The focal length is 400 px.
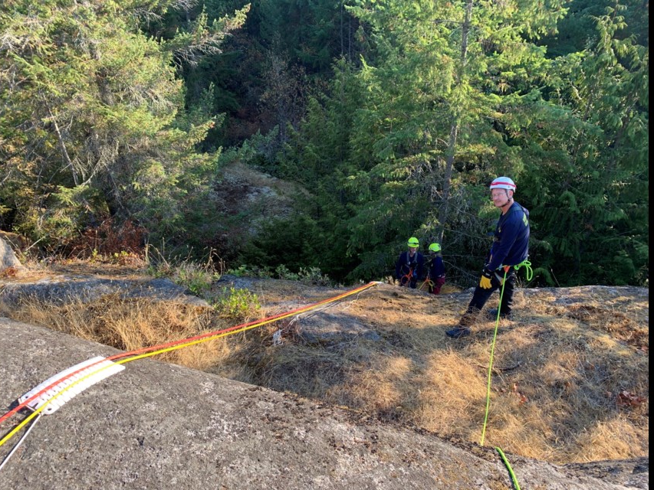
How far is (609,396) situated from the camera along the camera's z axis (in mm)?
4347

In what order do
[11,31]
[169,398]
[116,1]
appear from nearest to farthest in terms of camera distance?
[169,398]
[11,31]
[116,1]

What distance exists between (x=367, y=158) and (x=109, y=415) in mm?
12070

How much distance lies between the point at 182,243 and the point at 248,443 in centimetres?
1233

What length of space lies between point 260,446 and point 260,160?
2356 cm

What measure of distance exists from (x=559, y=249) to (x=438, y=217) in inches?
129

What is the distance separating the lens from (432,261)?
799 cm

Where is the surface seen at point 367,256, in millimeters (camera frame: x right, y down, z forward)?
(1172, 343, 11735)

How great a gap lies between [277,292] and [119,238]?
6.50 meters

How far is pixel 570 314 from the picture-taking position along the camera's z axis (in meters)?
5.98

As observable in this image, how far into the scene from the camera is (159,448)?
2211 mm

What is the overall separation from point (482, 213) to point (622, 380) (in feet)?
18.1

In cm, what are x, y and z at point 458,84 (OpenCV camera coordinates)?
(302, -371, 938)

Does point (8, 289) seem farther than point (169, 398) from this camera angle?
Yes

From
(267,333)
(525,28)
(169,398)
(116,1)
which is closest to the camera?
(169,398)

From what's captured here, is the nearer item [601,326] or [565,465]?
[565,465]

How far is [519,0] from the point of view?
876 cm

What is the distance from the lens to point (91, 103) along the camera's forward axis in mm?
9376

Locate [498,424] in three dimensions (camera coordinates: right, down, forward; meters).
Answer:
(1.62, 1.70, 3.84)

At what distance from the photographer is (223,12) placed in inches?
1010

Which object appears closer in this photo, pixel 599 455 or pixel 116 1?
pixel 599 455

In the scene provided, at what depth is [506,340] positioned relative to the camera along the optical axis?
17.0 feet

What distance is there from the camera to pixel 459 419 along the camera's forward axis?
12.6 feet
